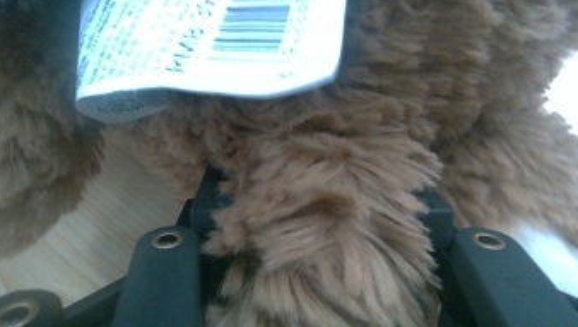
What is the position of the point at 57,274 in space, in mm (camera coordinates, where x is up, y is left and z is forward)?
(-42, 89, 138)

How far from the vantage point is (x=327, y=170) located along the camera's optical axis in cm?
7.1

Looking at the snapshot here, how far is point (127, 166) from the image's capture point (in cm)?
17.3

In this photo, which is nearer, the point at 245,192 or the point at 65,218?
the point at 245,192

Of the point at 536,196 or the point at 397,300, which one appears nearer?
the point at 397,300

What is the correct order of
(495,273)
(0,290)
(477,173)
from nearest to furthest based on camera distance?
1. (495,273)
2. (477,173)
3. (0,290)

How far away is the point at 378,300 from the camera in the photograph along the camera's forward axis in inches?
2.58

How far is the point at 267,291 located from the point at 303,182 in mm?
20

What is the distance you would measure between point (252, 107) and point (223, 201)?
0.065 ft

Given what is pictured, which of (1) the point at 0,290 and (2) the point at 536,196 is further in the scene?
(1) the point at 0,290

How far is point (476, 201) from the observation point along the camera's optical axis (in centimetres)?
9.6

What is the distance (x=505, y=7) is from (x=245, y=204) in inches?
2.52

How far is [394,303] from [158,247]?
0.141 feet

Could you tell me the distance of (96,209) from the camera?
157 mm

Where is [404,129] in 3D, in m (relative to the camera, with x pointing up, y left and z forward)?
(0.007, -0.024, 0.078)

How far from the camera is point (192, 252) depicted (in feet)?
0.216

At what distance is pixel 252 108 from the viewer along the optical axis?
7.4cm

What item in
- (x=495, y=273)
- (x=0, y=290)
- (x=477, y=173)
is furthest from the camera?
(x=0, y=290)

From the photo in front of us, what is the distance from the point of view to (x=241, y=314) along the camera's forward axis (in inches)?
2.59

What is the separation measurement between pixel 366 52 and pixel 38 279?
14.3cm

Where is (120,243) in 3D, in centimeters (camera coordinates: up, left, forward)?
(-3.2, 6.8, 14.6)

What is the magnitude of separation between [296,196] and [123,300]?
33 mm

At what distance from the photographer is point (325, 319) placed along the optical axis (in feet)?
0.210
